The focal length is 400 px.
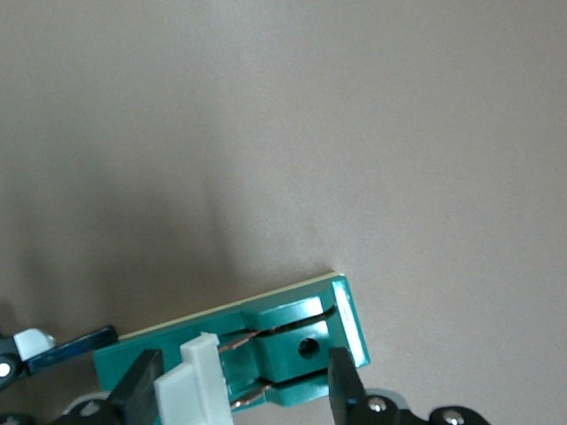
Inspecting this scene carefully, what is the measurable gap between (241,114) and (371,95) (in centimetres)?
7.2

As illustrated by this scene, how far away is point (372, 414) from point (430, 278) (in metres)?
0.126

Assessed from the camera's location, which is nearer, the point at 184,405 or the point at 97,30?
the point at 184,405

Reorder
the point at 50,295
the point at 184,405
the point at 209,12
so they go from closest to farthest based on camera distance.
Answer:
the point at 184,405 → the point at 50,295 → the point at 209,12

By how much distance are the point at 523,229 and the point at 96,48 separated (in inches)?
9.90

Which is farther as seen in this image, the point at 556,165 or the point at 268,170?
the point at 556,165

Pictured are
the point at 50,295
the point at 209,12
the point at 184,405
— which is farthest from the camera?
the point at 209,12

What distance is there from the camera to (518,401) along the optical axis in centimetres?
21.8

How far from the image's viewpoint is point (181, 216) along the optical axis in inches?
8.08

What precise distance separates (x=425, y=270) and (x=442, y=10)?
0.484 ft

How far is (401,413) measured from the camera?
0.115m

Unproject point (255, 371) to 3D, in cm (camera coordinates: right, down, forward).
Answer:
(-1.2, 6.9, 17.0)

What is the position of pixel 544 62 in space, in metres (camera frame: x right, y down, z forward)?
(0.151, -0.087, 0.238)

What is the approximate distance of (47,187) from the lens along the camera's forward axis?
19.8 centimetres

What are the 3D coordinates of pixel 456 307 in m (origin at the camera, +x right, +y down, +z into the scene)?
(0.095, 0.052, 0.219)

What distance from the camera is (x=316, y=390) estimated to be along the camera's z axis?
161 mm

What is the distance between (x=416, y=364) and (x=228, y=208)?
0.429ft

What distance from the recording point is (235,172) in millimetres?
211

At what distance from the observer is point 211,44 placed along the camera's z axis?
0.215m

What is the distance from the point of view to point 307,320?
6.64 inches

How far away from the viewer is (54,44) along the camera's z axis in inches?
8.08

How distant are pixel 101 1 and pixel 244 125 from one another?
3.89 inches

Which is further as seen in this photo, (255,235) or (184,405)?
(255,235)
